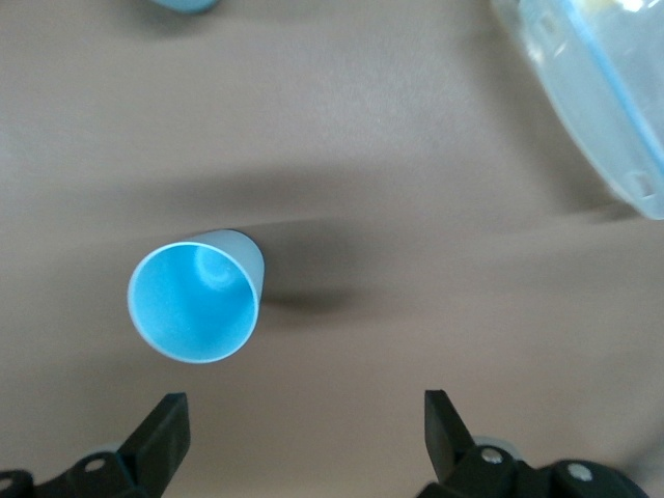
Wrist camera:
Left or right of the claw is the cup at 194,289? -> Left.
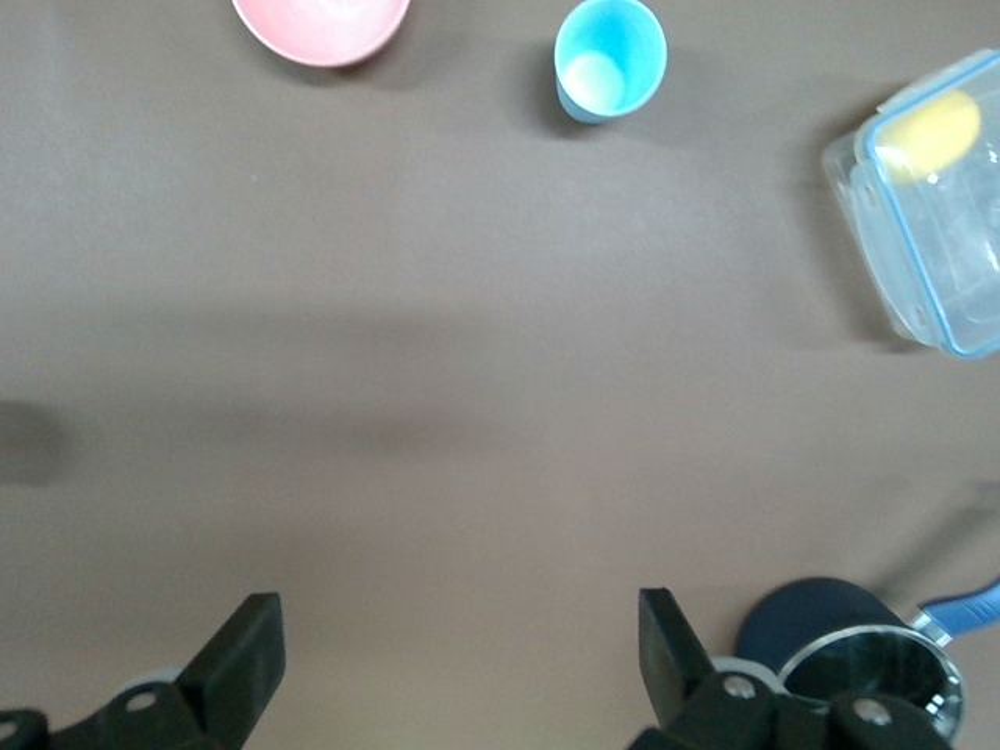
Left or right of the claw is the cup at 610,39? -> Right.
